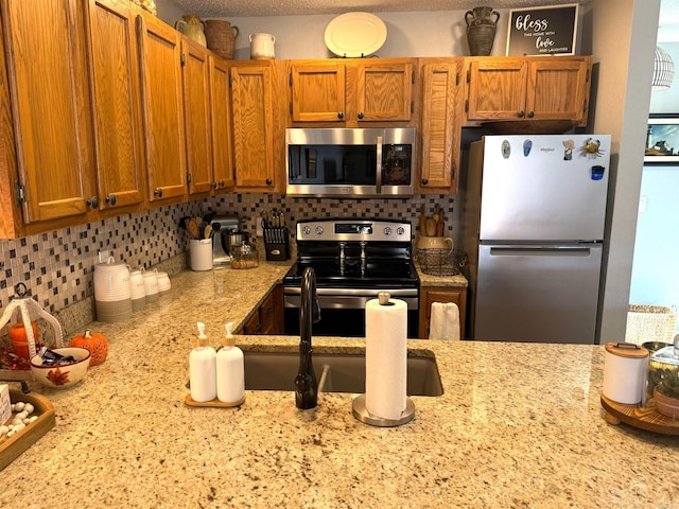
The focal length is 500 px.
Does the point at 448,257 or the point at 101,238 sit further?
the point at 448,257

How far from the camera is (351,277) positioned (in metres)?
2.99

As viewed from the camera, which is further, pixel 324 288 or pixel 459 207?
pixel 459 207

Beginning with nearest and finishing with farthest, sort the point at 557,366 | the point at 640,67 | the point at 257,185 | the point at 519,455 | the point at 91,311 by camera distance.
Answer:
1. the point at 519,455
2. the point at 557,366
3. the point at 91,311
4. the point at 640,67
5. the point at 257,185

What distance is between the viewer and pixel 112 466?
3.58 ft

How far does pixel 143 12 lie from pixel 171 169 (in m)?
0.66

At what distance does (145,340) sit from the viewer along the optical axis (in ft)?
6.10

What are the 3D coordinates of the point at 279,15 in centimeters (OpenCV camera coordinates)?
(-41, -162, 337)

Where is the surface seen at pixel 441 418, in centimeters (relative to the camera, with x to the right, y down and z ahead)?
(26, 42, 129)

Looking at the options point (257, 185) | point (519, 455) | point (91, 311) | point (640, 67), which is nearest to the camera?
point (519, 455)

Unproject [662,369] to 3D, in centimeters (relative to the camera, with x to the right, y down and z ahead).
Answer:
(77, 27, 118)

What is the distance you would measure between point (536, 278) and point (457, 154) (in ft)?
2.96

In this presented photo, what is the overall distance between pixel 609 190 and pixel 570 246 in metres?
0.38

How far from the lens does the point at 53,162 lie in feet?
4.83

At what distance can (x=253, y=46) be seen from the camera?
126 inches

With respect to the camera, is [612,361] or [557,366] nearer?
[612,361]

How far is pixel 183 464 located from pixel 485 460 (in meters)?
0.67

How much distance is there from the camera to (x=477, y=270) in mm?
2902

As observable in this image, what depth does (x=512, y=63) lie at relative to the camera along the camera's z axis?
9.89ft

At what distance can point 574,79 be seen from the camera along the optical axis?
3002 millimetres

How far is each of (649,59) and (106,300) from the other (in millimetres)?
2950

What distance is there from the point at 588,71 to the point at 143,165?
2586 millimetres

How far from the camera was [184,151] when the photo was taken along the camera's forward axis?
2455 millimetres
